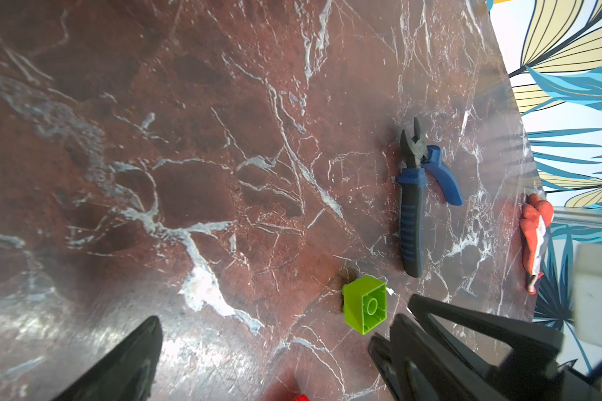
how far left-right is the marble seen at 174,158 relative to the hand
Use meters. 0.055 to the left
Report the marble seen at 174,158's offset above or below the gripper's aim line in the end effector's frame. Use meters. 0.047 up
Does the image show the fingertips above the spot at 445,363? yes
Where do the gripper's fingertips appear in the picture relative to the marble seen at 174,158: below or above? below
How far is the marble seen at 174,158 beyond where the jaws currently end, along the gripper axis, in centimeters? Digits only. 5.9
